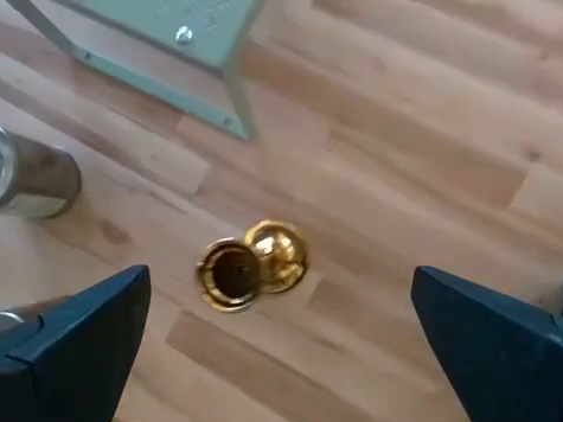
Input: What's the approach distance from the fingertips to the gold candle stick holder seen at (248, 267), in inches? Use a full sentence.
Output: Looking down the gripper's axis, the fingertips are behind the gold candle stick holder seen at (248, 267) by 2.3 inches.
